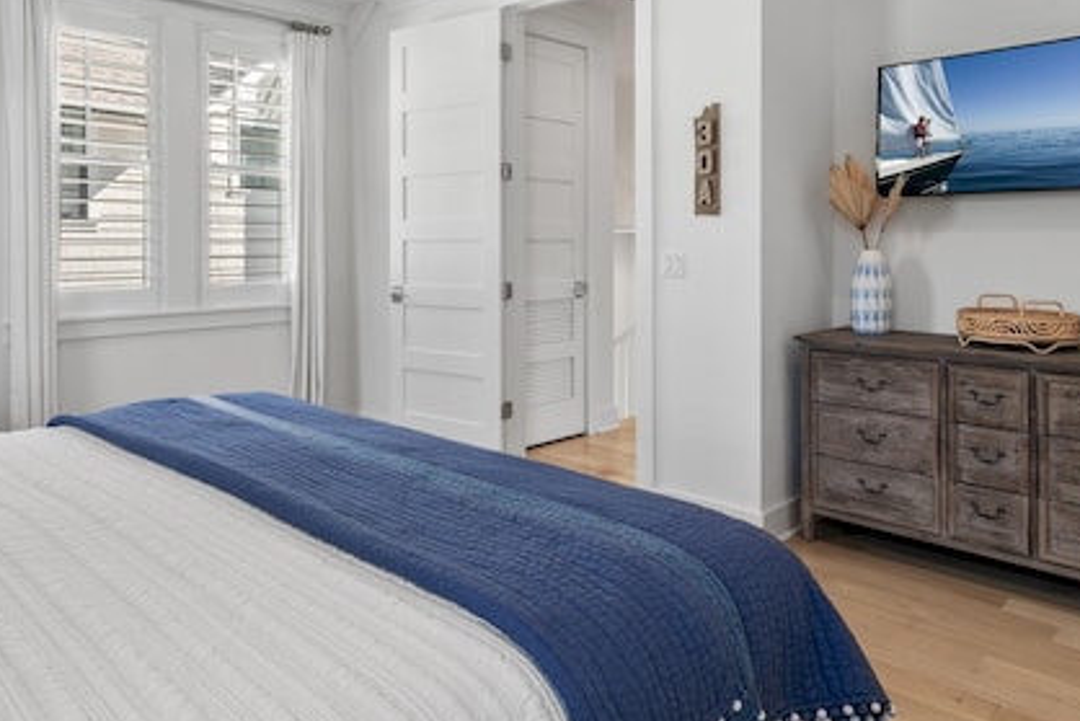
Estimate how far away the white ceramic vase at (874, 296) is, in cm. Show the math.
Edge pixels: (872, 248), (871, 334)
True span ≈ 34.6 cm
Apparent span = √((872 − 871)² + (334 − 248)²) = 86 px
Focal length ≈ 840 px
Distance from the camera = focal length × true span ÷ apparent span = 840 × 34.6 ÷ 86 = 338.0 cm
